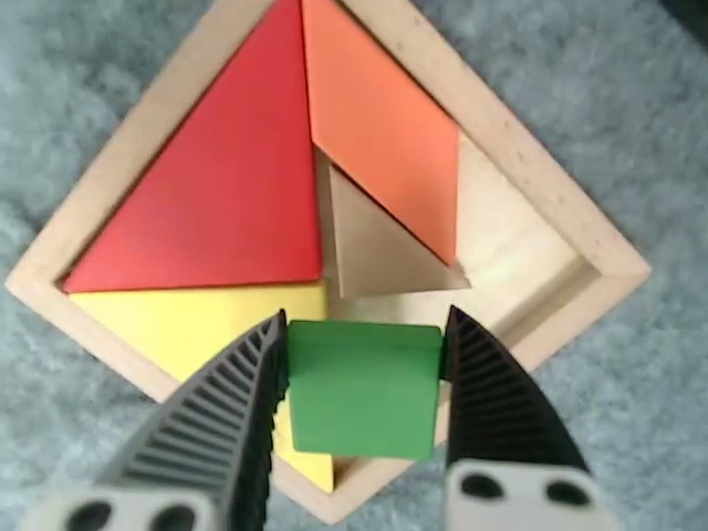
Question: Measured side to side, is the green square @ (362, 376) larger than 0.71 inches?
Answer: Yes

Question: distance from camera to the green square @ (362, 376)?
Answer: 4.4 inches

Question: How far back from the lens is the red triangle @ (219, 212)?
Answer: 4.5 inches

